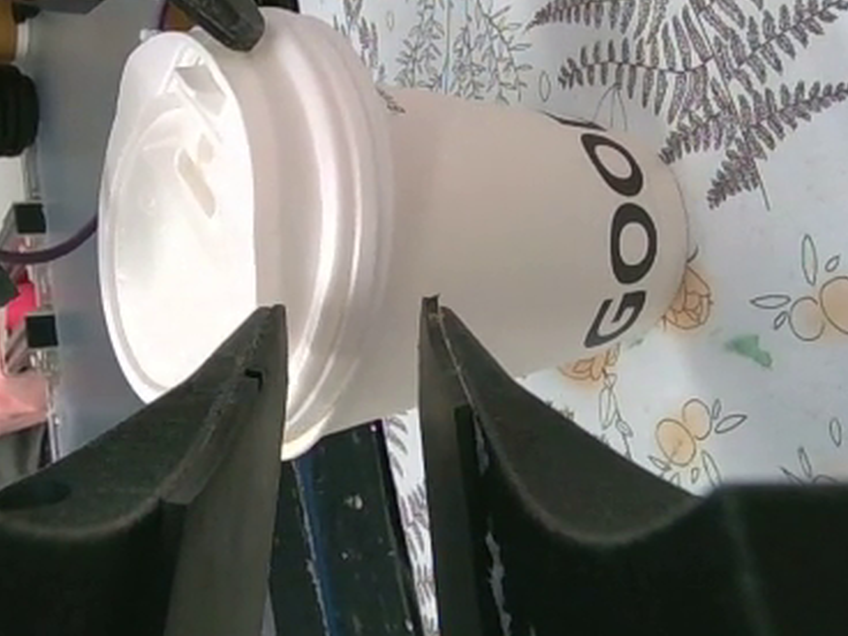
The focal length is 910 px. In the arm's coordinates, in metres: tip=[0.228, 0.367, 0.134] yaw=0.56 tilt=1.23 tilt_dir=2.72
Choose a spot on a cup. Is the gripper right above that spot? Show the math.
Cup: at (270, 178)
Where the gripper would land: (776, 299)
Error right in the image ≈ -0.015 m
Error up in the image ≈ 0.025 m
Image right, in the arm's axes = (cos(yaw), sin(yaw)) = (cos(0.56), sin(0.56)) = (0.847, 0.531)
Image up, in the arm's axes = (-sin(yaw), cos(yaw)) = (-0.531, 0.847)
Move = error right × image right + error up × image up = -0.015 × (0.847, 0.531) + 0.025 × (-0.531, 0.847) = (-0.026, 0.013) m
New position = tip + move = (0.228, 0.367) + (-0.026, 0.013) = (0.202, 0.380) m
Length of the move = √((-0.026)² + 0.013²) = 0.029 m
Lined up (within 0.02 m)? 0.029 ≥ 0.02, so no
